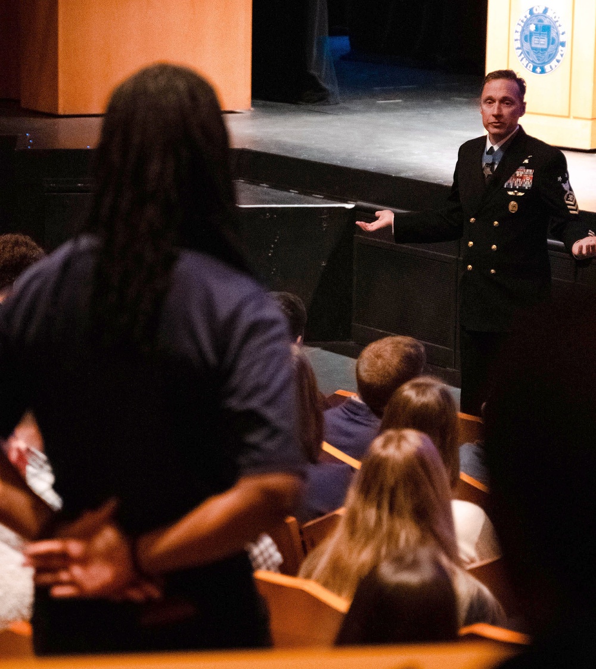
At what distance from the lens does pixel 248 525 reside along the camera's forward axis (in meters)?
2.11

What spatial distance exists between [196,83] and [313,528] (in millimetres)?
2541

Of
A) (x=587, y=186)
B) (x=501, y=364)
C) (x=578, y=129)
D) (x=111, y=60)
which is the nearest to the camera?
(x=501, y=364)

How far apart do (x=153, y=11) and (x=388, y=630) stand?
12.9 meters

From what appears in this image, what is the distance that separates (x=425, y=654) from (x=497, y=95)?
543 cm

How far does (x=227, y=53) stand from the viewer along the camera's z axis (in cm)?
1589

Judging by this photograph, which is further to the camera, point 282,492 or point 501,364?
point 282,492

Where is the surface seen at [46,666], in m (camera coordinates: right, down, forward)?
(-0.17, 0.22, 1.37)

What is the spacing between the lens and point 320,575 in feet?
12.3

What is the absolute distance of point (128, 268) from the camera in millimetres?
2174

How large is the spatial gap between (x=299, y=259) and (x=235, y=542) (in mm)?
8258

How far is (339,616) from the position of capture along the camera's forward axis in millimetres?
3318

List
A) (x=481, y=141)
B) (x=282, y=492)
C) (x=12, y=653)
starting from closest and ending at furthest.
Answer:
(x=282, y=492)
(x=12, y=653)
(x=481, y=141)

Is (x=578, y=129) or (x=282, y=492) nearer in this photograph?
(x=282, y=492)

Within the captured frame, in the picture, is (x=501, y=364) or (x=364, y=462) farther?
(x=364, y=462)

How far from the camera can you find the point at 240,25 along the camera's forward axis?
625 inches

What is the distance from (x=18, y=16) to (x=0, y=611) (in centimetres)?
1306

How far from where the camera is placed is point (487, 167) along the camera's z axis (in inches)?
271

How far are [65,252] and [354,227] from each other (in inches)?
322

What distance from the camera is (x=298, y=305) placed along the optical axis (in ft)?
22.3

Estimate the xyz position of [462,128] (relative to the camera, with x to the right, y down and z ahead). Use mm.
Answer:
(1133, -1414, 14148)

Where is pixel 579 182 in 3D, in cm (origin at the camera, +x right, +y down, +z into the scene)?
(140, -75, 1020)

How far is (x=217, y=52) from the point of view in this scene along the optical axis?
15773 mm
